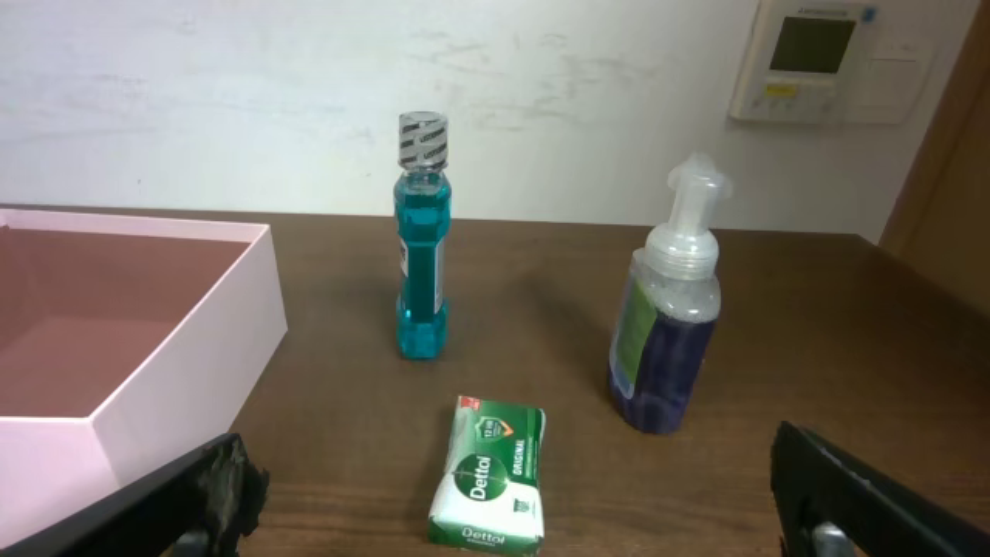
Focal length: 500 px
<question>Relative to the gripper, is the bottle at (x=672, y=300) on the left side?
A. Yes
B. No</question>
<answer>B.</answer>
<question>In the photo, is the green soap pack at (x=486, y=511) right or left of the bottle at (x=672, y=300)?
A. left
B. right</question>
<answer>A.</answer>
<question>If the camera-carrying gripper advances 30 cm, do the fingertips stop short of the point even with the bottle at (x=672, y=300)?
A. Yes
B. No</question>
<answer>B.</answer>
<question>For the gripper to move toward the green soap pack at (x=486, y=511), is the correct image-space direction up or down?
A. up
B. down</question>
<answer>B.</answer>
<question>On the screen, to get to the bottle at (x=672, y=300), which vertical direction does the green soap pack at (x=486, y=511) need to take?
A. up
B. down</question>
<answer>A.</answer>
